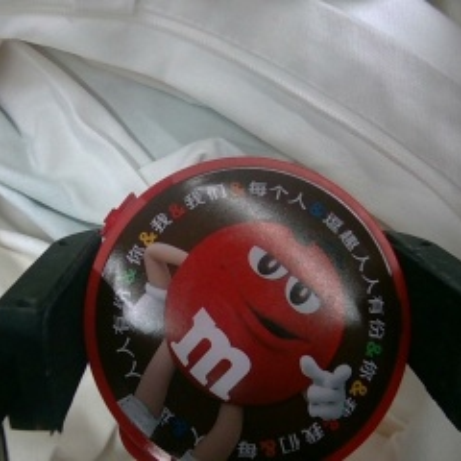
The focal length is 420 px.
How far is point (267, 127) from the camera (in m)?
0.173
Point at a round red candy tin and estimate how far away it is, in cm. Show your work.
Location: (246, 329)
Edge pixels: (87, 309), (406, 309)
Apparent size = 406 - 87 = 319 px
Real size: about 5.9 cm
Distance = focal length * real size / apparent size = 420 * 5.9 / 319 = 7.8 cm
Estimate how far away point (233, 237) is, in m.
0.076
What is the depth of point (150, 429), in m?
0.075
